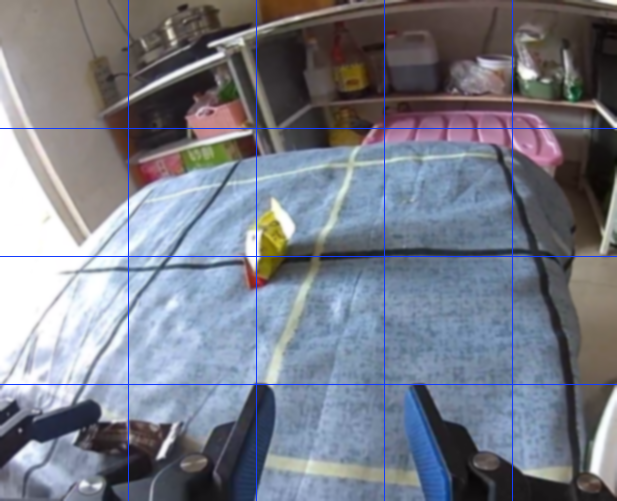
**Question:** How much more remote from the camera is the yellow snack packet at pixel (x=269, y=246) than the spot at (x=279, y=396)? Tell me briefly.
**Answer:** That's about 84 mm.

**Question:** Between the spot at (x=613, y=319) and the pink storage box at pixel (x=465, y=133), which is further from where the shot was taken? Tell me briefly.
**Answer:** The farther one is the pink storage box at pixel (x=465, y=133).

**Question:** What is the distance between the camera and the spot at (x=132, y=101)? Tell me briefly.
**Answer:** The camera is 1136 mm from the spot at (x=132, y=101).

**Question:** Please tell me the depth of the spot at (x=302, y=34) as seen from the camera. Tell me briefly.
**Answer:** Close to 1168 mm.

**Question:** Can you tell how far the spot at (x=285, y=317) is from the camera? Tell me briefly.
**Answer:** About 228 mm from the camera.

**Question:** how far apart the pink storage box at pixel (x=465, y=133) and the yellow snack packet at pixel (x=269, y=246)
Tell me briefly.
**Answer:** It's about 828 mm.

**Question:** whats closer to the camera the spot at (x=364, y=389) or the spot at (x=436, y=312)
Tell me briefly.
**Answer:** The spot at (x=364, y=389), by the look of it.

